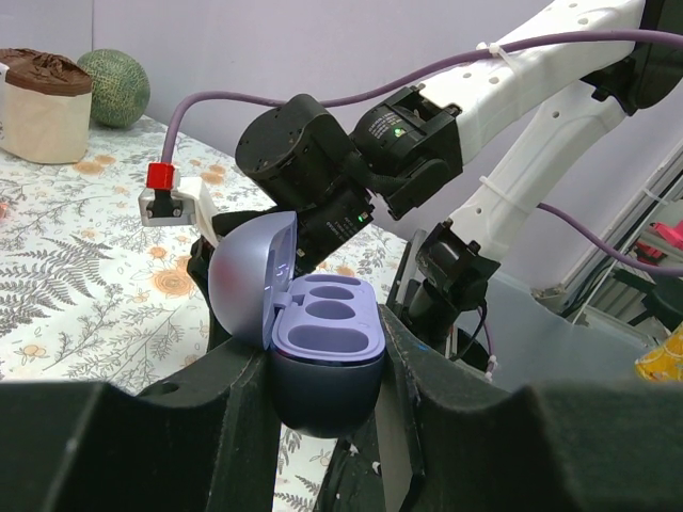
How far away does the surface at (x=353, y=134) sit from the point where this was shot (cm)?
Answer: 34.0 centimeters
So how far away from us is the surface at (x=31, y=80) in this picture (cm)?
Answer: 50.6 centimeters
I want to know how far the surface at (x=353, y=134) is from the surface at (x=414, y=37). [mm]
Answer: 429 millimeters
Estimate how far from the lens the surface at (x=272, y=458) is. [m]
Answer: 0.112 meters
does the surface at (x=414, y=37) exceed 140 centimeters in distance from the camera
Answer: no
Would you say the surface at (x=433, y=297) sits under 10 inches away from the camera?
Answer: no
